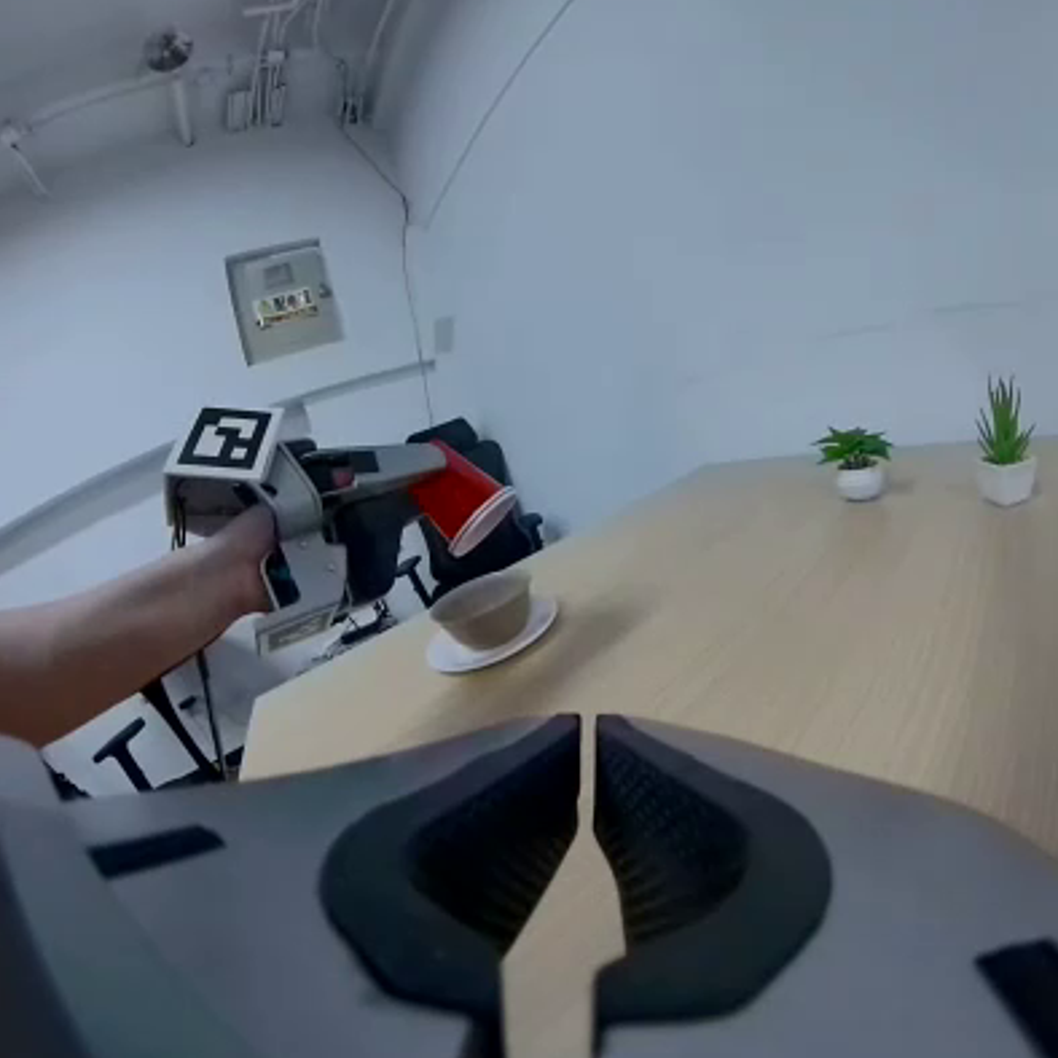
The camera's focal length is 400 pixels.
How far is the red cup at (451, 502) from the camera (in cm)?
30.9
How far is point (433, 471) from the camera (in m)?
0.30
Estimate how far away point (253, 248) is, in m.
1.32
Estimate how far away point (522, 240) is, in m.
1.19
